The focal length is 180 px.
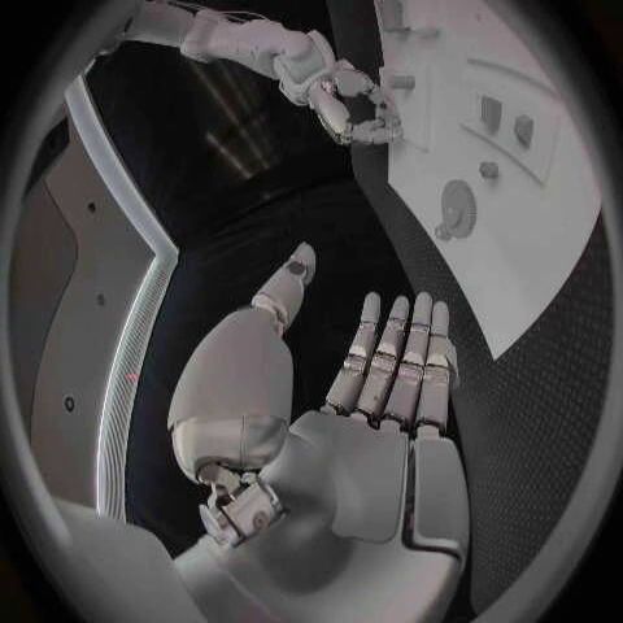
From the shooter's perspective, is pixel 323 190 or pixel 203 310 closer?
pixel 203 310

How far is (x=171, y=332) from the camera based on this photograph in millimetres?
1111

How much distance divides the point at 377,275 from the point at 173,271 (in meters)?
1.916

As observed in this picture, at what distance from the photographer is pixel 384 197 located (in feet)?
1.581

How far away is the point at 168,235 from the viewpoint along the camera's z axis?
54.19 inches

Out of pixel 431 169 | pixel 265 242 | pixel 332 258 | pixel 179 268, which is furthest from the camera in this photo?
pixel 179 268

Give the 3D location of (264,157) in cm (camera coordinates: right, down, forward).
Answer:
(-36.6, -89.8, 106.1)

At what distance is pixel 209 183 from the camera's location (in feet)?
3.661

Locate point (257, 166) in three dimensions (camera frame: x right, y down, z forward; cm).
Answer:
(-42.6, -87.2, 110.9)

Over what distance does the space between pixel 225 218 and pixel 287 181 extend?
65.2 cm

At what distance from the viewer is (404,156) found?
0.913 feet

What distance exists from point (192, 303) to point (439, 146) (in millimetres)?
1507

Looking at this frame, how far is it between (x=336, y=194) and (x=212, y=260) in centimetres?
111.2

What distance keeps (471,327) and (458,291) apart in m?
0.052

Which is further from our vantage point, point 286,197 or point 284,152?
point 286,197

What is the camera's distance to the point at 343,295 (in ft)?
2.891

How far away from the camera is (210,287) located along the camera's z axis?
1.176 meters

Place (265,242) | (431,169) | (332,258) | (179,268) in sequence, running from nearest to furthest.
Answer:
1. (431,169)
2. (332,258)
3. (265,242)
4. (179,268)

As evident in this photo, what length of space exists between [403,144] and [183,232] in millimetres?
1927

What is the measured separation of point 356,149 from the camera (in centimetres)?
60.4

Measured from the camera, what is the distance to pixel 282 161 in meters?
1.105

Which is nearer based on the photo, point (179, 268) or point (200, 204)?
point (200, 204)

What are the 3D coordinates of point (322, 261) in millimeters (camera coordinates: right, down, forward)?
(47, -233, 1000)
